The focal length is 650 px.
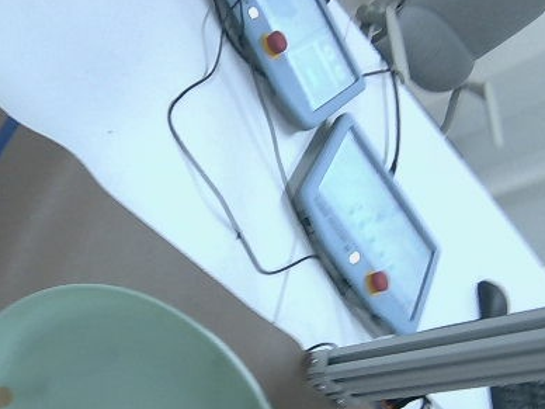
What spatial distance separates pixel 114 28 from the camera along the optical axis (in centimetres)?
74.4

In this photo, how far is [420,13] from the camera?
175.0cm

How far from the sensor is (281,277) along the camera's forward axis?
83.6 centimetres

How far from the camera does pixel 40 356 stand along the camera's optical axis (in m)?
0.287

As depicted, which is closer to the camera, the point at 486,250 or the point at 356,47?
the point at 356,47

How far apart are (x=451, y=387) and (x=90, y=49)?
501mm

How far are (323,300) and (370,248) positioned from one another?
0.403 ft

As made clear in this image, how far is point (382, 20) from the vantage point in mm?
1603

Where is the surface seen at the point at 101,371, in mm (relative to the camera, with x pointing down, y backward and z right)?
(73, -278, -75)

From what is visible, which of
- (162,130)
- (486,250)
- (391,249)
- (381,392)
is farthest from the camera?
(486,250)

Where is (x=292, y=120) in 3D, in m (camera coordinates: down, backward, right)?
(-0.117, -0.926, 0.028)

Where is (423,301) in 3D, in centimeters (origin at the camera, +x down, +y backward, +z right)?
(15.1, -102.3, 23.3)

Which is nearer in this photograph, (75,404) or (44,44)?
(75,404)

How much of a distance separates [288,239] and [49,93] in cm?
36.5

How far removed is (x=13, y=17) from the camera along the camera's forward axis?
2.114 feet

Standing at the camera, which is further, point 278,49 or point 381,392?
point 278,49

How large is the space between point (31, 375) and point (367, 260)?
0.698 metres

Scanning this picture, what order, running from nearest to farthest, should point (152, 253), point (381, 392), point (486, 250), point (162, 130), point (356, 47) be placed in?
point (152, 253)
point (381, 392)
point (162, 130)
point (356, 47)
point (486, 250)

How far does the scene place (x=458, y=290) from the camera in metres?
1.195

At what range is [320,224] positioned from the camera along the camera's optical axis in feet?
2.904

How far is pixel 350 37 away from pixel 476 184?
0.452 meters

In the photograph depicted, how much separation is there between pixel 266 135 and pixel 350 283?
9.28 inches

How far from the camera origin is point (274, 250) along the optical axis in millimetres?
840
